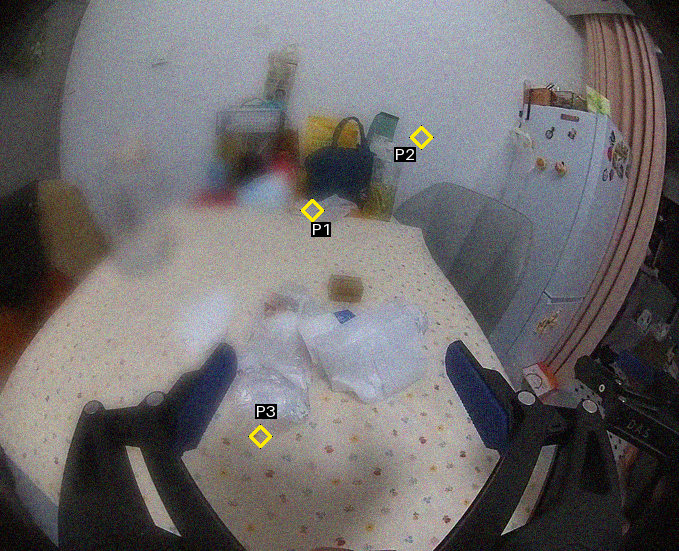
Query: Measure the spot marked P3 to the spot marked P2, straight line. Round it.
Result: About 120 centimetres.
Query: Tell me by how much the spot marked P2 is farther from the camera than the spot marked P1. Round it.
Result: About 30 centimetres.
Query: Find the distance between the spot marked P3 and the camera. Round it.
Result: About 19 centimetres.
